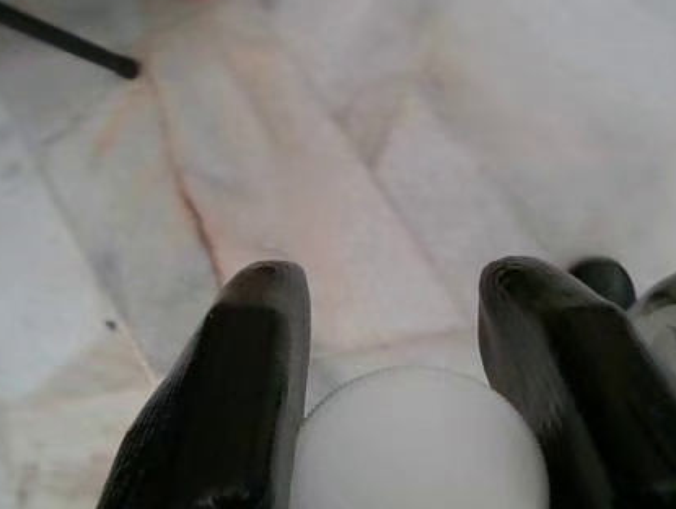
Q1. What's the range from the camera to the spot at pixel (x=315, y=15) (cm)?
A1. About 71.2 cm from the camera.

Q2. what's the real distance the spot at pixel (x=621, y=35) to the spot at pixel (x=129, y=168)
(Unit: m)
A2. Estimated: 0.538 m.

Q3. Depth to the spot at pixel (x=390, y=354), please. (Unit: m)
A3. Close to 0.653 m.

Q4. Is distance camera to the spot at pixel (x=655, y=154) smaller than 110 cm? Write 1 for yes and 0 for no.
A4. 1

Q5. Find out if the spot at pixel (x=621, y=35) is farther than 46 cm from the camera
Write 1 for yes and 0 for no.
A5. 1

